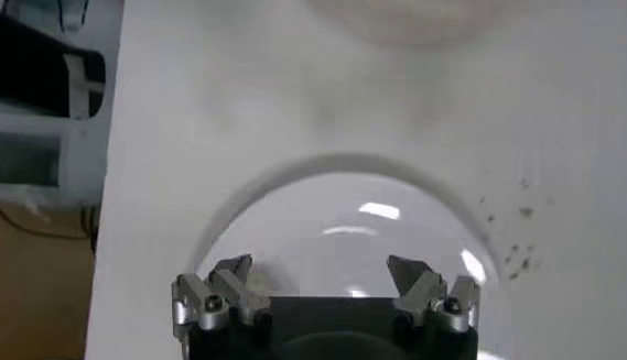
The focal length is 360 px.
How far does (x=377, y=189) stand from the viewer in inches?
14.32

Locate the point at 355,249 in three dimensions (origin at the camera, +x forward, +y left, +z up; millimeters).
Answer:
(373, -43, -71)

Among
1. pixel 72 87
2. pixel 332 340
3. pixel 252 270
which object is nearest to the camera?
pixel 332 340

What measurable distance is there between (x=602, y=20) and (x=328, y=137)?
0.36 metres

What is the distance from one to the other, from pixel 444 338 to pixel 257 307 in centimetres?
7.6

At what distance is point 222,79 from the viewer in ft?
1.26

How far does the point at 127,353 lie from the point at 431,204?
13.21 inches

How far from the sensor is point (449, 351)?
13.6cm

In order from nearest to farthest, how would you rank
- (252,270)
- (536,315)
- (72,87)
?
(252,270) < (536,315) < (72,87)

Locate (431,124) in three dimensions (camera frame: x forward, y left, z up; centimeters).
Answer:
(39.9, -12.9, 6.1)

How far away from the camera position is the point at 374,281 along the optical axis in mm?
372

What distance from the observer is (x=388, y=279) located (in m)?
0.37

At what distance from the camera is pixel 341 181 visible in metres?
0.36

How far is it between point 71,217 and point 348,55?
2.933 feet

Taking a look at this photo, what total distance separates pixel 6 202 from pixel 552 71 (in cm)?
115.8

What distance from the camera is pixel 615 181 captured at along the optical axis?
1.352ft

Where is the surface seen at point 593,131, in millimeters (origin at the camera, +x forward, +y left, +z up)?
(416, -318, 55)

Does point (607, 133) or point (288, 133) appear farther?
point (607, 133)

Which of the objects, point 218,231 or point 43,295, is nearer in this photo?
point 218,231

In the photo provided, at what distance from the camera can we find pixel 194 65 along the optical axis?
382 millimetres

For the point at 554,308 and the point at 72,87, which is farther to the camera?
the point at 72,87

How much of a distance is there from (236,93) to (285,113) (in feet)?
0.19

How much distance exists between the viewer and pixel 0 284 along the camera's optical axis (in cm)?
100.7
